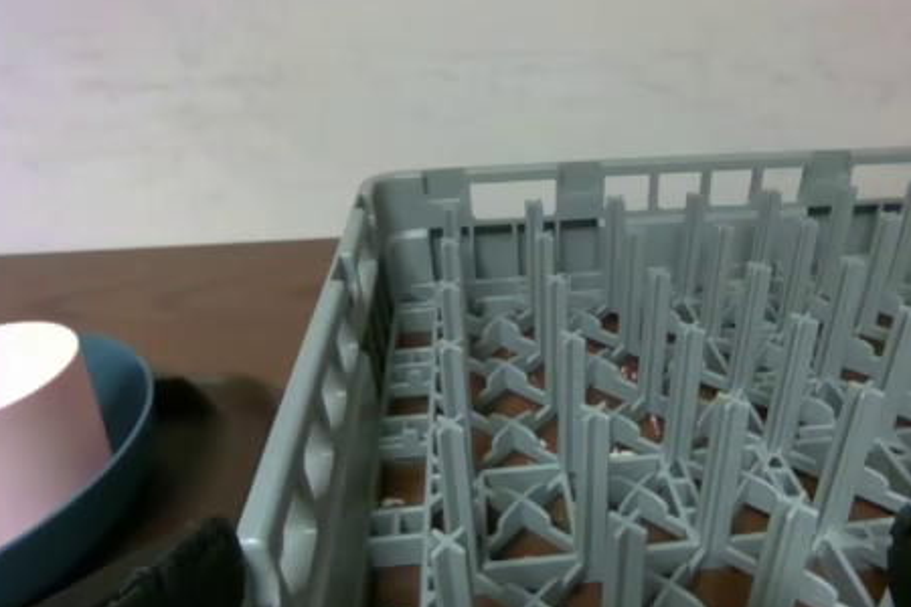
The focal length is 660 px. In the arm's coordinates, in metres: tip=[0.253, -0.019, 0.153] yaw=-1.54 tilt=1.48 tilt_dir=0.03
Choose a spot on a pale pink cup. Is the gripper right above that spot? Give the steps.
Pale pink cup: pixel (11, 450)
Going straight down, the gripper lands: below the picture
Error right in the picture ≈ -0.216 m
Error up in the picture ≈ 0.133 m
Picture right, in the arm's axes = (cos(yaw), sin(yaw)) = (cos(-1.54), sin(-1.54)) = (0.031, -1.000)
Picture up, in the arm's axes = (-sin(yaw), cos(yaw)) = (1.000, 0.031)
Move = error right · picture right + error up · picture up = -0.216 · (0.031, -1.000) + 0.133 · (1.000, 0.031) = (0.126, 0.220) m
New position = tip + move = (0.253, -0.019) + (0.126, 0.220) = (0.379, 0.201) m
Distance to move = √(0.126² + 0.220²) = 0.254 m
Lined up (within 0.02 m)? 0.254 ≥ 0.02, so no
